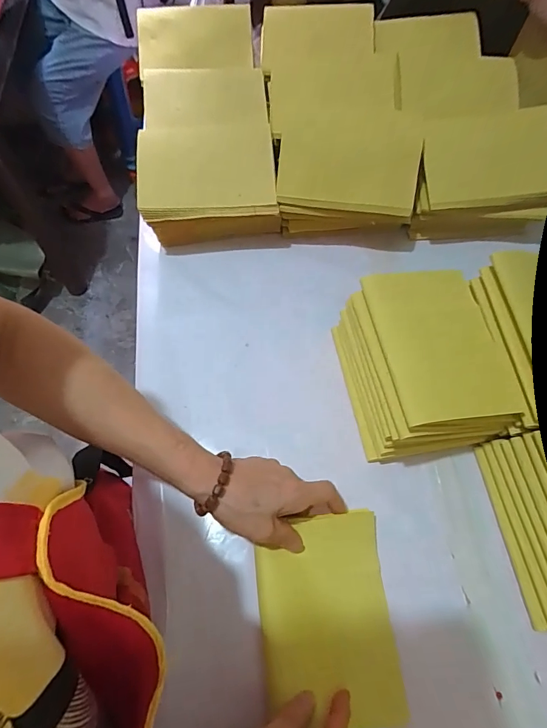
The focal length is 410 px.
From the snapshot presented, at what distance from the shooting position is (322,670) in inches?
13.03

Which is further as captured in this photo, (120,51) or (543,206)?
(120,51)

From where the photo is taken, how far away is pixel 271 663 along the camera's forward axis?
328 millimetres

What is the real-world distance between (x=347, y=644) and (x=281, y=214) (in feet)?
1.491

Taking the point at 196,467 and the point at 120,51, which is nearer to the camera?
the point at 196,467

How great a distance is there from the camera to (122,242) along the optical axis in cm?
166.3

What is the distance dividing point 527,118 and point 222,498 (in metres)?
0.592

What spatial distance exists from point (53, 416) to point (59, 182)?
6.380 feet

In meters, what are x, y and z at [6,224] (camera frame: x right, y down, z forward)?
(-0.935, -0.490, 1.436)

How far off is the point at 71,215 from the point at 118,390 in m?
1.731

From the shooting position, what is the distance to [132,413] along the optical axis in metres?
0.319

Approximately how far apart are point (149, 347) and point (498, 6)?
728 millimetres

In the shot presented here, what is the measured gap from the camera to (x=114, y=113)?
1599mm

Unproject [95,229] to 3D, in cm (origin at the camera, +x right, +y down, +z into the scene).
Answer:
(-79.1, -59.7, 182.1)

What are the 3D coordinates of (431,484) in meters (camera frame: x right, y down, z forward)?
(0.159, 0.121, 0.412)

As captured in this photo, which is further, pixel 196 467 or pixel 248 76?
pixel 248 76

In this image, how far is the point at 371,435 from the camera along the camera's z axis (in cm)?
40.0

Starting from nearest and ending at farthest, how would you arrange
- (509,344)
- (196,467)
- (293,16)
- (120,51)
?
1. (196,467)
2. (509,344)
3. (293,16)
4. (120,51)

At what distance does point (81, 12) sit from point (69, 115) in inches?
11.64

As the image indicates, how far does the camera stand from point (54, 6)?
1.343 meters

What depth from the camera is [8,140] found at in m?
1.698

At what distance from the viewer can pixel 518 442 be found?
38.7 centimetres

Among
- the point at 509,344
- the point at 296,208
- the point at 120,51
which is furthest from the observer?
the point at 120,51
